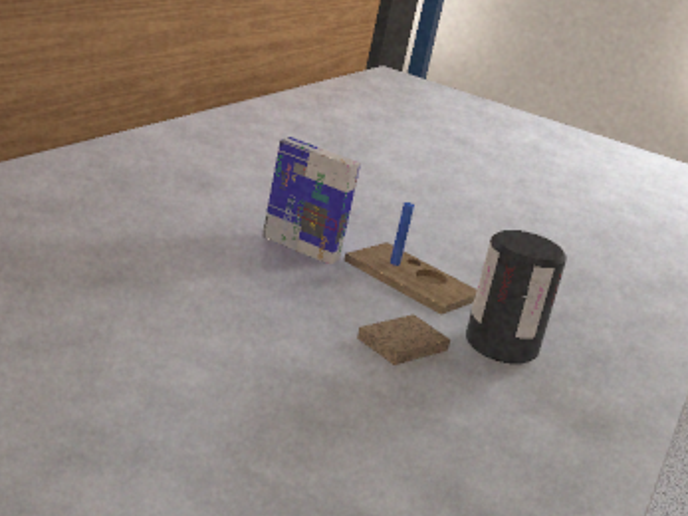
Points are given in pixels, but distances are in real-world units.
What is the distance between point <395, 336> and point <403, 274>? 150 millimetres
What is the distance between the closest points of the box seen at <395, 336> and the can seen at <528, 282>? 26 millimetres
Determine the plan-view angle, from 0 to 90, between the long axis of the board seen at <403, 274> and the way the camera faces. 52°
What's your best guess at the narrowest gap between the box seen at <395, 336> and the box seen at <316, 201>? 136 millimetres
